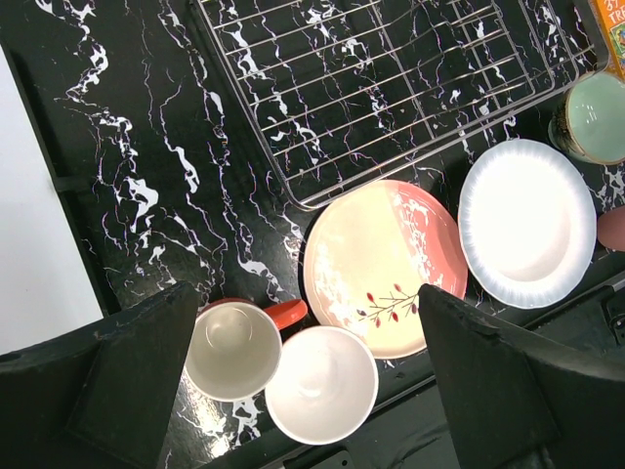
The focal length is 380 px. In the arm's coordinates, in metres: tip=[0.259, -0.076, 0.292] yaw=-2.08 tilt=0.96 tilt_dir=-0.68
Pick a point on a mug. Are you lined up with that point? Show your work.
Mug: pixel (235, 347)
Spot straight below the gripper: (250, 274)
Gap right in the image ~ -0.018 m
Gap up in the image ~ -0.064 m
Image right, in the arm's axes = (cos(yaw), sin(yaw)) = (cos(-2.08), sin(-2.08)) = (-0.487, -0.873)
Image up, in the arm's axes = (-sin(yaw), cos(yaw)) = (0.873, -0.487)
Move = gap right * image right + gap up * image up = -0.018 * (-0.487, -0.873) + (-0.064) * (0.873, -0.487) = (-0.047, 0.047) m
Target = tip + move = (0.259, -0.076) + (-0.047, 0.047) = (0.212, -0.029) m
Length of the move = sqrt((-0.047)**2 + 0.047**2) = 0.066 m
Lined up (within 0.02 m)? 0.066 >= 0.02, so no
